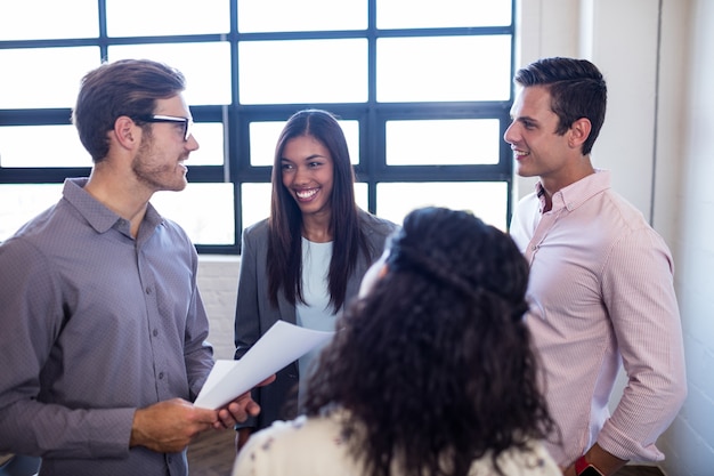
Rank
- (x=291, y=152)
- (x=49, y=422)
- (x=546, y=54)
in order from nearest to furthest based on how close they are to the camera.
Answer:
(x=49, y=422), (x=291, y=152), (x=546, y=54)

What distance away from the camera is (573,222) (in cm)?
141

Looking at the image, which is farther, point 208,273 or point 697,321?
point 208,273

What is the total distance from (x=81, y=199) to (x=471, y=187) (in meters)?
2.41

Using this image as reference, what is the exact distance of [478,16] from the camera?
10.3ft

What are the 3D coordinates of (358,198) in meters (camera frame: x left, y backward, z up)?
(-0.01, -3.34, 0.23)

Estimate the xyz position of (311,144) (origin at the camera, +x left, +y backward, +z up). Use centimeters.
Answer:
(13, -176, 28)

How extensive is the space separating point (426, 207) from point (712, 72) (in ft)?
6.41

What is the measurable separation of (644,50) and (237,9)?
211 cm

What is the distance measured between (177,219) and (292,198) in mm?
1948

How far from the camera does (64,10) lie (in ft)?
11.3

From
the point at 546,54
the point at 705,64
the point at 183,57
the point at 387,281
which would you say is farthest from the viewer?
the point at 183,57

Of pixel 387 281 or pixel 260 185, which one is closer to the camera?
pixel 387 281

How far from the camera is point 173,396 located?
1.33m

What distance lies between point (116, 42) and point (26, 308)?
8.90ft

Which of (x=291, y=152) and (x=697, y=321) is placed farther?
(x=697, y=321)

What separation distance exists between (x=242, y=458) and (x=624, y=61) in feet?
8.15

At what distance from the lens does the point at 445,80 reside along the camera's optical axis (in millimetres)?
3223

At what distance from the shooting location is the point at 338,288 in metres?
1.69

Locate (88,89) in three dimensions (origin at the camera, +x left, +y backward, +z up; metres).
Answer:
(0.59, -1.29, 0.33)

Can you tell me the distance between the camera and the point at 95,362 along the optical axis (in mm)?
1188

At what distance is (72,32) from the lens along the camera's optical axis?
11.3 feet

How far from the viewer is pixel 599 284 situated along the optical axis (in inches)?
52.2
